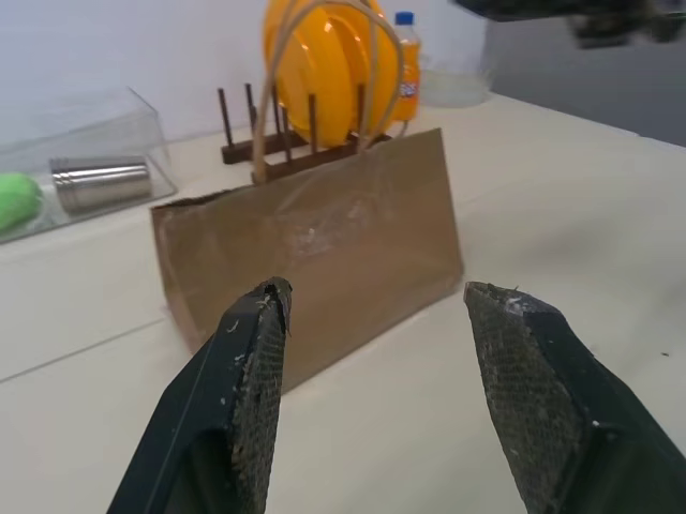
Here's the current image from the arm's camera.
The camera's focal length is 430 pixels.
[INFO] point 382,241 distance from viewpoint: 28.6 cm
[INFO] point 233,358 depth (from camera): 6.9 cm
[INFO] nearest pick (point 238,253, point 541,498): point 541,498
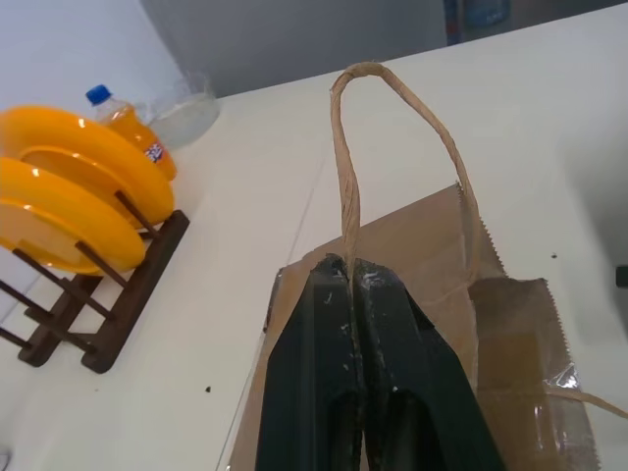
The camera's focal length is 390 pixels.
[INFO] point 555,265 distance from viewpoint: 28.7 cm
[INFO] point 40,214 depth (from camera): 34.0 cm
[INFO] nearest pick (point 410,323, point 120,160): point 410,323
